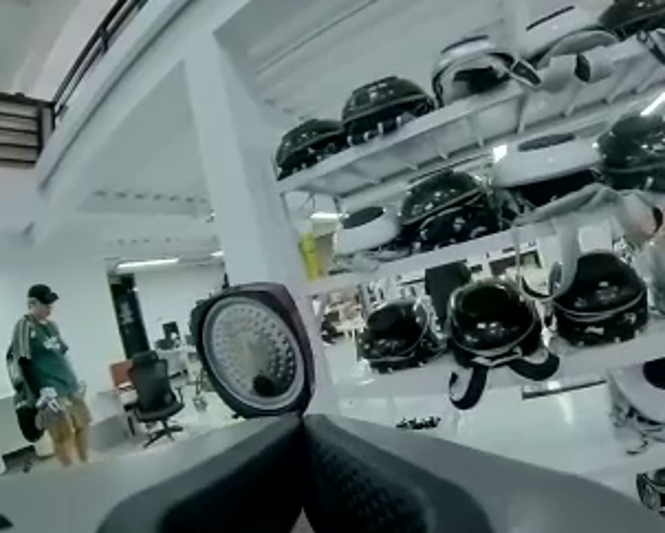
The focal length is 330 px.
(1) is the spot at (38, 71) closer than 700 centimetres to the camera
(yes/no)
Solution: yes
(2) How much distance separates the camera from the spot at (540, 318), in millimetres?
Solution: 1128 millimetres from the camera.
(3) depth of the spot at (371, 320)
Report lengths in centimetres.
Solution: The depth is 145.2 centimetres.
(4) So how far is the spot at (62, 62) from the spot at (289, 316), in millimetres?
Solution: I get 5309 millimetres.
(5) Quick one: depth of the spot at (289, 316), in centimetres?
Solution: Looks like 55.4 centimetres.
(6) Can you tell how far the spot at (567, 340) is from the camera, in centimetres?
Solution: It's 103.4 centimetres away.
